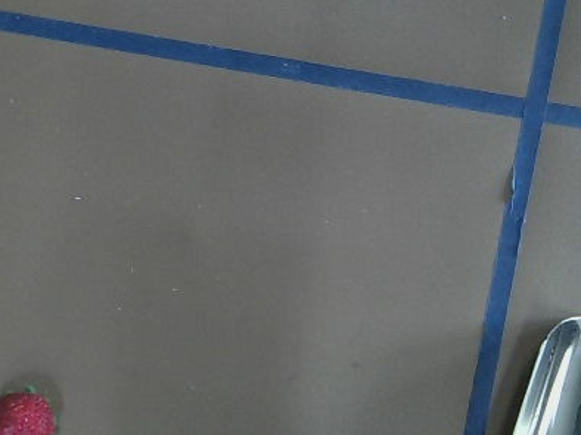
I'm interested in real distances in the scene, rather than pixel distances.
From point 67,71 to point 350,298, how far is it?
7.11 inches

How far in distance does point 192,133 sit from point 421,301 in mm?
140

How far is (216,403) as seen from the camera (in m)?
0.339

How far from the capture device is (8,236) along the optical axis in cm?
34.5

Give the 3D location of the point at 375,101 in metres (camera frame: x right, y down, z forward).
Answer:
(0.041, -0.057, 0.333)

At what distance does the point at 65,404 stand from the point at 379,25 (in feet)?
0.803

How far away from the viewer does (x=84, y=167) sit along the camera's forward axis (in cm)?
34.2

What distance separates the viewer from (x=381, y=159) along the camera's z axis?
1.091 ft

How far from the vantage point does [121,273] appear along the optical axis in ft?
1.119

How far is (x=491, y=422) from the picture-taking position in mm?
330

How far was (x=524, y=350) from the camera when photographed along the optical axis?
1.079 feet

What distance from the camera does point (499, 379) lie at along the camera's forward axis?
330 mm

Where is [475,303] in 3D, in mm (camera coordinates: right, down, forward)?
(90, 42, 330)

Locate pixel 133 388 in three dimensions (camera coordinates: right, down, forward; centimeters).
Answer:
(-7.9, 8.6, 34.1)

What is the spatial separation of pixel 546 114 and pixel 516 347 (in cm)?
11.4

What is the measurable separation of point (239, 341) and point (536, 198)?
0.161 m

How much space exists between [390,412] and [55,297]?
176mm

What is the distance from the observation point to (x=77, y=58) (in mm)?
342
